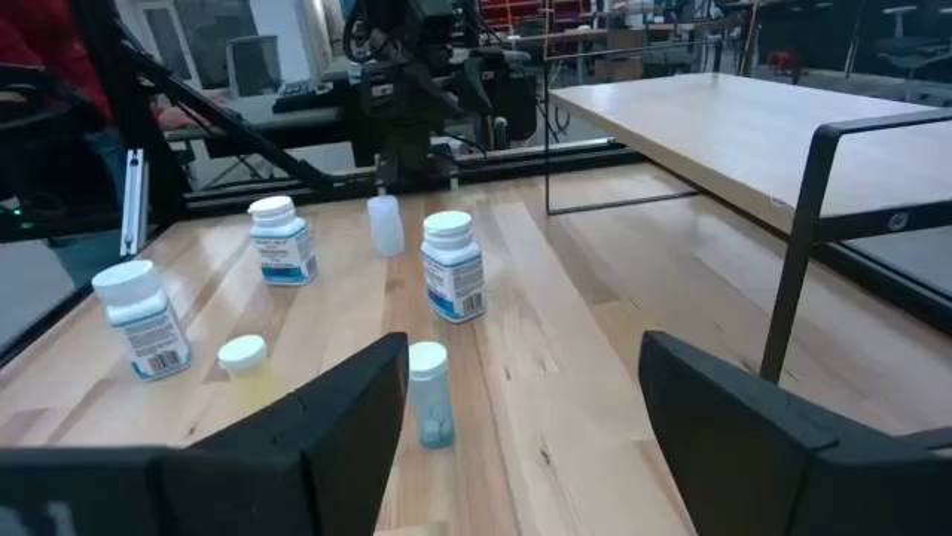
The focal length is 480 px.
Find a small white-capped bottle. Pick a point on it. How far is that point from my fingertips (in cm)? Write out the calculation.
Where the fingertips would meet: pixel (529, 353), depth ≈ 10.9 cm
Small white-capped bottle: pixel (278, 228), depth ≈ 46.8 cm
Ahead = object depth - fingertip depth = 46.8 - 10.9 = 35.9 cm
Right of the fingertips ≈ -20.9 cm
Down from the fingertips ≈ -6.0 cm
Distance = sqrt(ahead^2 + right^2 + down^2) = sqrt(35.9^2 + (-20.9)^2 + (-6.0)^2) = 42.0 cm
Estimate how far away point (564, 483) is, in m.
0.265
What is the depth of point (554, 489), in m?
0.262
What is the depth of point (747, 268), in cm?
44.6
